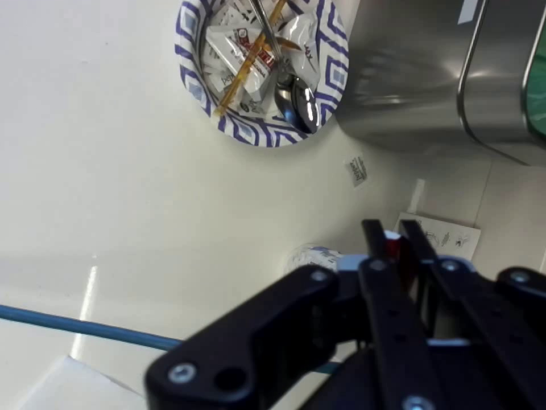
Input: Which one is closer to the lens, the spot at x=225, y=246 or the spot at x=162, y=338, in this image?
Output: Going with the spot at x=162, y=338.
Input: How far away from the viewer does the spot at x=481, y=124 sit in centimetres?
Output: Around 26.4 centimeters.
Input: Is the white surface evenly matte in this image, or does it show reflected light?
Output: It shows reflected light, including a bright streak toward the lower left.
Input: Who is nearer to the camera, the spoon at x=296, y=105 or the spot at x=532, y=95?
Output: Should be the spot at x=532, y=95.
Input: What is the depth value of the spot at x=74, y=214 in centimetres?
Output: About 34.4 centimeters from the camera.
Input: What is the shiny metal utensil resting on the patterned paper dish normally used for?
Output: It is normally used for stirring, scooping or eating food.
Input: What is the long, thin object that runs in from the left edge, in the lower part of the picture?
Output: A blue cable
